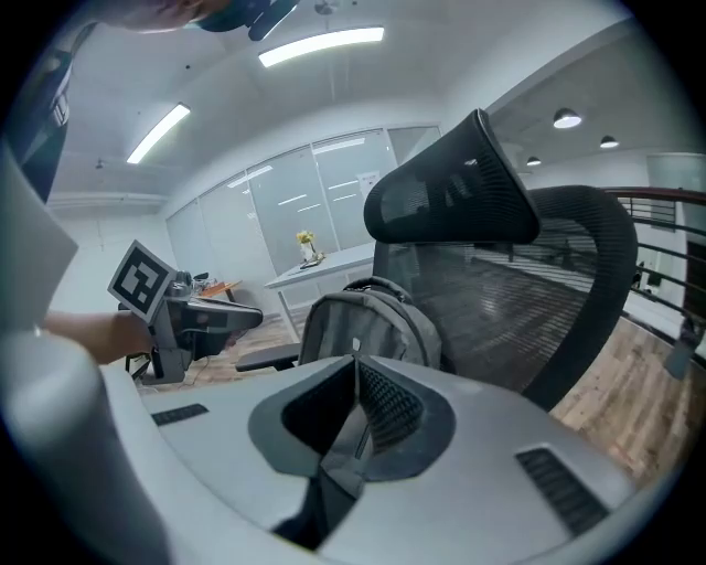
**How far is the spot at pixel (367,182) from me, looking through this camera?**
The depth is 220 cm.

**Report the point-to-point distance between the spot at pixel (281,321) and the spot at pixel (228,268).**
136 cm

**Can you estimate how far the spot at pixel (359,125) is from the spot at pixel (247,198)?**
They're about 201 cm apart.

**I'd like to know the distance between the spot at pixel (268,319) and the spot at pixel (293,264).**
It comes to 100 cm.

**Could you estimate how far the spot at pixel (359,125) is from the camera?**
Close to 194 cm.

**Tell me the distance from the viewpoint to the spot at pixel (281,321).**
Maybe 230 cm.

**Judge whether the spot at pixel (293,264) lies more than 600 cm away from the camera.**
No.

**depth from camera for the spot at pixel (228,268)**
I'd estimate 246 cm.

